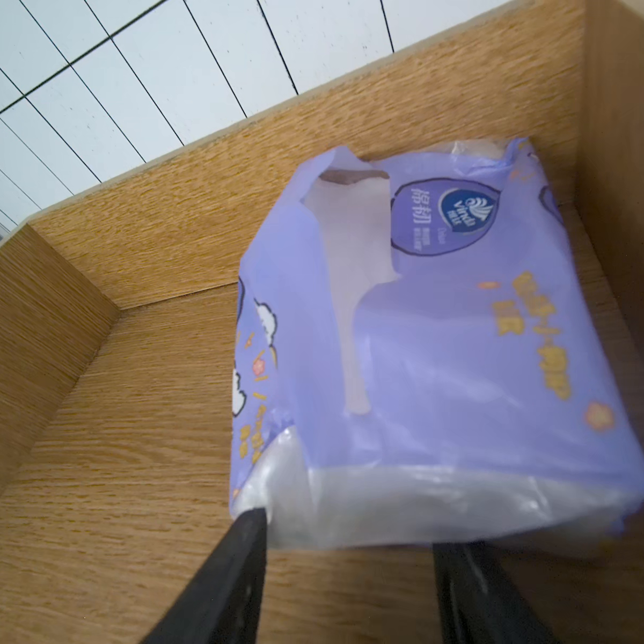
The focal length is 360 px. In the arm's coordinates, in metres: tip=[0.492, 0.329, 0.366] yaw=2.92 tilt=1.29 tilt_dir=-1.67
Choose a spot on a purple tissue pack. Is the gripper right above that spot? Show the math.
Purple tissue pack: at (435, 344)
Going straight down, the gripper lands at: (355, 527)
Offset right in the image ≈ 0.033 m
Offset up in the image ≈ 0.023 m
Image right, in the arm's axes = (cos(yaw), sin(yaw)) = (cos(2.92), sin(2.92)) = (-0.976, 0.220)
Image up, in the arm's axes = (-sin(yaw), cos(yaw)) = (-0.220, -0.976)
Move = offset right × image right + offset up × image up = 0.033 × (-0.976, 0.220) + 0.023 × (-0.220, -0.976) = (-0.037, -0.015) m
New position = tip + move = (0.492, 0.329) + (-0.037, -0.015) = (0.455, 0.314) m
Distance to move = √((-0.037)² + (-0.015)²) = 0.040 m
Lined up (within 0.02 m)? 0.040 ≥ 0.02, so no
